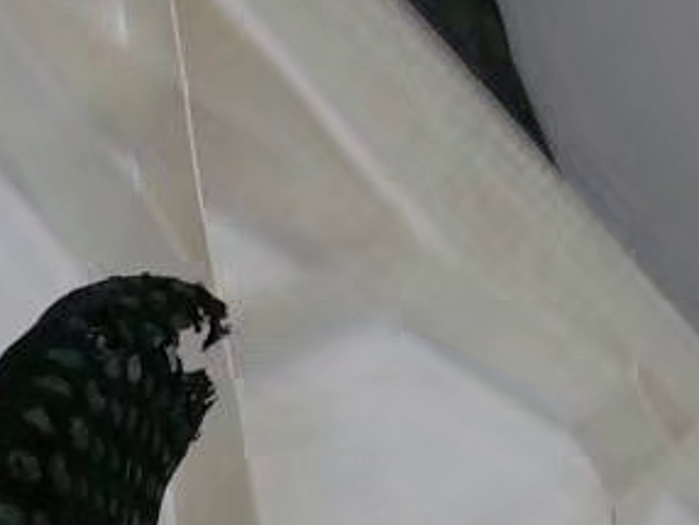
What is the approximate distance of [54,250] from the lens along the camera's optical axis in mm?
251

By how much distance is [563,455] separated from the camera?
0.320 metres

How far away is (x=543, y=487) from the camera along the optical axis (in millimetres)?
304

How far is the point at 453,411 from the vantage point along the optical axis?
11.97 inches

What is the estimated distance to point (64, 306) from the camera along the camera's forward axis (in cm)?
8.8

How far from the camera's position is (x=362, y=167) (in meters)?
0.364

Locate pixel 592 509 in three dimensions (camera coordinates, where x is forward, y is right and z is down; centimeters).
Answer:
(31.0, 7.8, 7.9)

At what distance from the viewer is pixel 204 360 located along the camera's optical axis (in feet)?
0.325

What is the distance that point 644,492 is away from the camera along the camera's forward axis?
327mm

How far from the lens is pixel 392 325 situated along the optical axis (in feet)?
1.028
